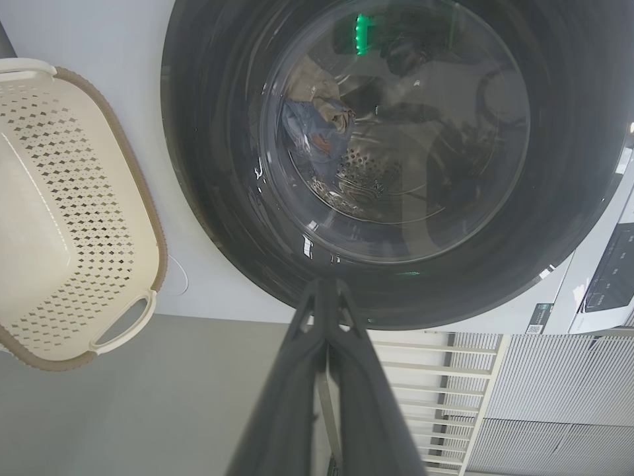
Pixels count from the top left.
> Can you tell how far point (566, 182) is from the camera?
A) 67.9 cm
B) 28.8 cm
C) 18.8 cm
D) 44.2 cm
B
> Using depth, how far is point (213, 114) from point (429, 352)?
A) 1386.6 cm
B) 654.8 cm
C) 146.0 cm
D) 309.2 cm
C
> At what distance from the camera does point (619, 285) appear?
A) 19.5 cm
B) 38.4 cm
B
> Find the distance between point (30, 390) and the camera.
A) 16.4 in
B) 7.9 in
A
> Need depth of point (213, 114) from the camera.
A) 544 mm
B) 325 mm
B
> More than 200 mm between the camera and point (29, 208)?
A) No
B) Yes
B
